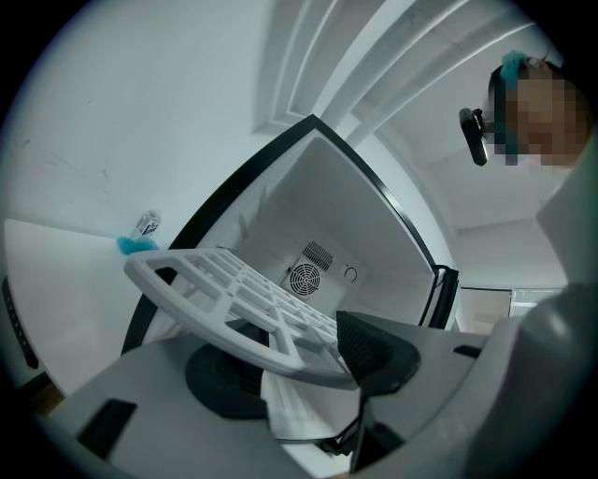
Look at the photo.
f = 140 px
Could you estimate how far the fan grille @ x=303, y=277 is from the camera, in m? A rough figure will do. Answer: Roughly 0.35 metres from the viewpoint.
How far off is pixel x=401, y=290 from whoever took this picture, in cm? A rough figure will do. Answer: Pixel x=401, y=290 sits about 29 centimetres away.
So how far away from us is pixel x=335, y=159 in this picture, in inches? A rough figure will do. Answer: Approximately 7 inches.
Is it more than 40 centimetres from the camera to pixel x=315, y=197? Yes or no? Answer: no
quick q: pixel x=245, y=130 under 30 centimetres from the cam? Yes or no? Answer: no
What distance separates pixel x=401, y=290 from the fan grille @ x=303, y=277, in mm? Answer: That's roughly 246 millimetres.
